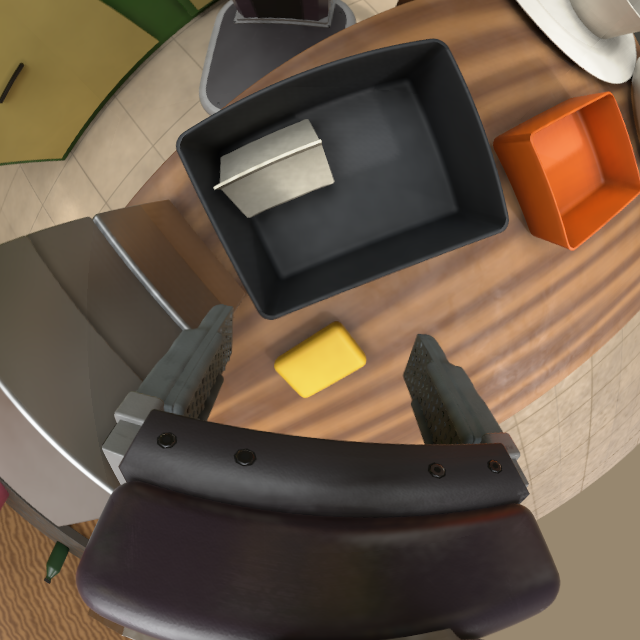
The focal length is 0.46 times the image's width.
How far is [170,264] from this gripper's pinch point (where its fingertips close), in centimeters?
13.5

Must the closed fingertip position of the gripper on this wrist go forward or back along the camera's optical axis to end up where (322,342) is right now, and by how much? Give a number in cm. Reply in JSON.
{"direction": "forward", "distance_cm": 14.8}

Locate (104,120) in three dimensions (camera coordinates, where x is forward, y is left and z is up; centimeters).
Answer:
(77.9, 86.9, 80.4)

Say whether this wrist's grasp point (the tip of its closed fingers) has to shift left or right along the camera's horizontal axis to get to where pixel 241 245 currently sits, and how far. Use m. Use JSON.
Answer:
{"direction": "left", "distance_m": 0.062}

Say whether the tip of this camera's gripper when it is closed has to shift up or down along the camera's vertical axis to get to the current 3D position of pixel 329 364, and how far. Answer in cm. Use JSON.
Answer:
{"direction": "down", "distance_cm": 3.5}

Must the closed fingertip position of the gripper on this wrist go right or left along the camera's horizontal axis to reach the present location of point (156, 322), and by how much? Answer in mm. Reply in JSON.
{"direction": "left", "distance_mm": 102}

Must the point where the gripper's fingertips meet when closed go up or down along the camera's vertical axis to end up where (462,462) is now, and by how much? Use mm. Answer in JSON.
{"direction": "down", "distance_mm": 23}

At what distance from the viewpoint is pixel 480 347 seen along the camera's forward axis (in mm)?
330

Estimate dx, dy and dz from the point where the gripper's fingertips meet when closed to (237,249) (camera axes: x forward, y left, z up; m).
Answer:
(0.052, 0.062, 0.063)

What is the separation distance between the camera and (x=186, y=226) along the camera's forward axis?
0.259m

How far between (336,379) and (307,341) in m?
0.054

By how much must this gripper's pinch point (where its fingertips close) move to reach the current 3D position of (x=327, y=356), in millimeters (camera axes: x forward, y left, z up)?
(155, -6, -26)

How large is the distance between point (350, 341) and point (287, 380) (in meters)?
0.083

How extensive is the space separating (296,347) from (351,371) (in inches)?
2.55

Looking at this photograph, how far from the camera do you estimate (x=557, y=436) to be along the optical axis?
61.74 inches

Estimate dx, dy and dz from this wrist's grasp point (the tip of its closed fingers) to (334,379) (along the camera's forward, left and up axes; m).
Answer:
(0.168, -0.014, -0.053)

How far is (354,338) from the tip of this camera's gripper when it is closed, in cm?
17.5

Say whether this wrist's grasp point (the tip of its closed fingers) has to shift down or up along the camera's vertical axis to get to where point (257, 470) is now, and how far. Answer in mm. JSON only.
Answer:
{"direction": "down", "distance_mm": 18}

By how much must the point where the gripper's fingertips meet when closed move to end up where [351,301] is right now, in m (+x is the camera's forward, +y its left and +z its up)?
(0.152, -0.031, 0.031)

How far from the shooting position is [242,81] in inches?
23.15
